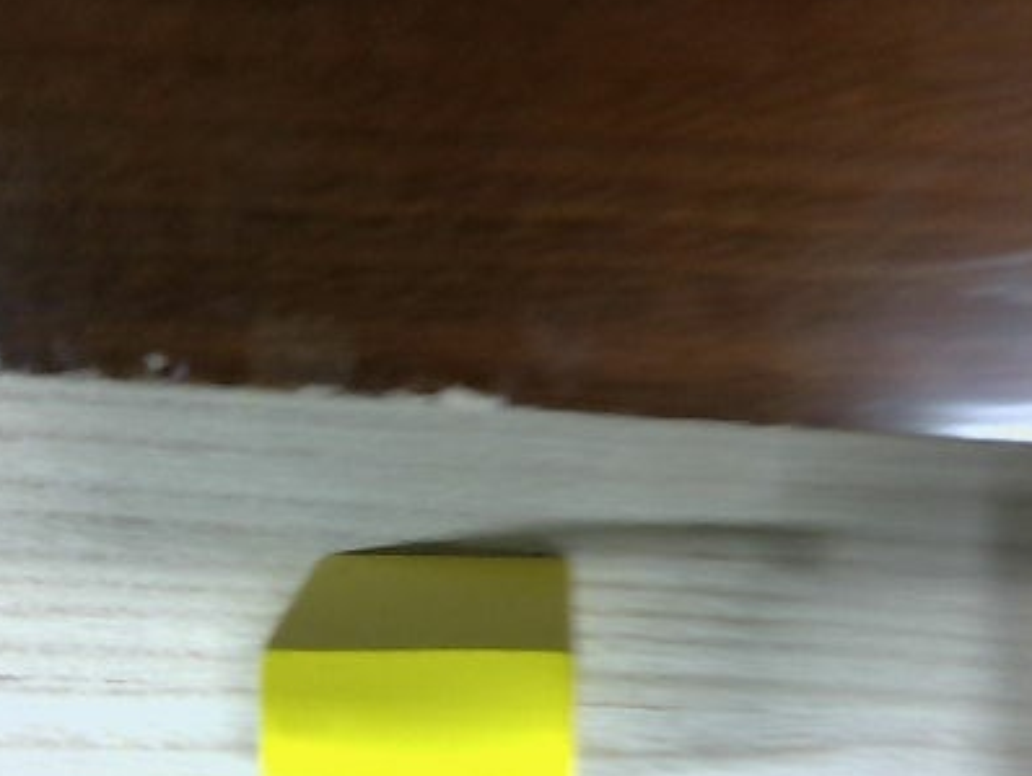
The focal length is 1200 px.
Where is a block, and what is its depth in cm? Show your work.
Position in the image: (421, 774)
Opposite edges: (260, 740), (574, 740)
Size in pixels = 574 - 260 = 314 px
Real size ≈ 4.9 cm
Depth = focal length × real size / size in pixels = 1200 × 4.9 / 314 = 18.7 cm
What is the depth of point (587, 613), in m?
0.239
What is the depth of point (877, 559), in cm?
23.8
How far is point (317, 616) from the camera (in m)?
0.201
